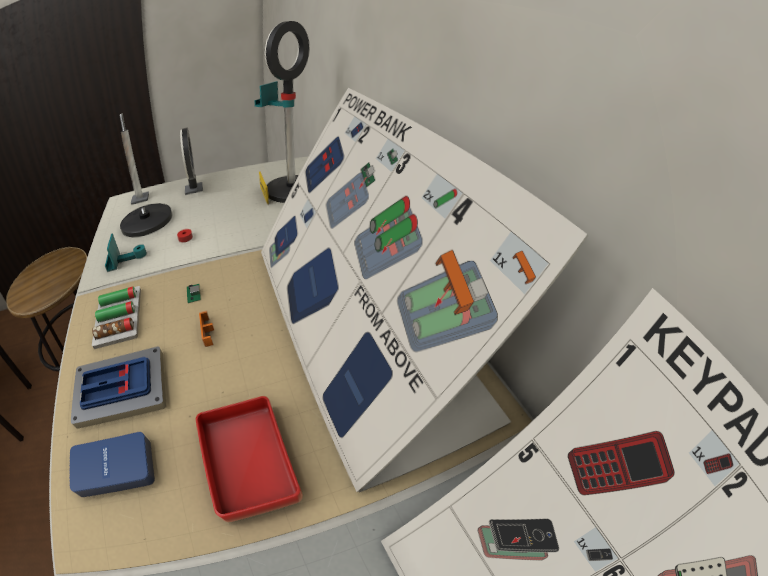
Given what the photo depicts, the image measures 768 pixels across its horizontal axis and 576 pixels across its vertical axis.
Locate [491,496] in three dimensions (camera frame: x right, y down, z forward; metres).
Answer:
(0.074, 0.143, 0.222)

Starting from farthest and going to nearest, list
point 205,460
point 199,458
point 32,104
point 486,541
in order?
point 32,104
point 199,458
point 205,460
point 486,541

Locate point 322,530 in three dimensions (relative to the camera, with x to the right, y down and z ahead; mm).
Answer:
(-58, 227, 296)

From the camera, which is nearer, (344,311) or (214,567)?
(214,567)

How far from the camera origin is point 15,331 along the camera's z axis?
1355 millimetres

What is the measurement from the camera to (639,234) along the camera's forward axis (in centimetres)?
24.1

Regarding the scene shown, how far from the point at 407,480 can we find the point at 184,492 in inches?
9.03

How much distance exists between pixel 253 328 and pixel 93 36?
5.456 feet

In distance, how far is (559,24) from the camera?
0.789ft

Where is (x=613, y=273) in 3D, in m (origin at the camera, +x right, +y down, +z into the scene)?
(0.193, -0.012, 0.273)

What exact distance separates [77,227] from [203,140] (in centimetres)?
84.1

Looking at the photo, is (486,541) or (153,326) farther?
(153,326)

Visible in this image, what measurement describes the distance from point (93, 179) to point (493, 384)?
77.08 inches

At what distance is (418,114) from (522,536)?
50.0cm

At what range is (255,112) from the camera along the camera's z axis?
163.3 centimetres

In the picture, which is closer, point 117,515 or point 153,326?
point 117,515

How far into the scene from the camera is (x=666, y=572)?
4.77 inches

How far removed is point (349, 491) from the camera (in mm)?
328

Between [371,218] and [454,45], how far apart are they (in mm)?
235

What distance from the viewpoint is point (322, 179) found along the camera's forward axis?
1.584 ft

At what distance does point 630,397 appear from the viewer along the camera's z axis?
0.171 m

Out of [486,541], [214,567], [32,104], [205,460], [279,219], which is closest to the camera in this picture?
[486,541]

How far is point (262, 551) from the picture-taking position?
0.886ft
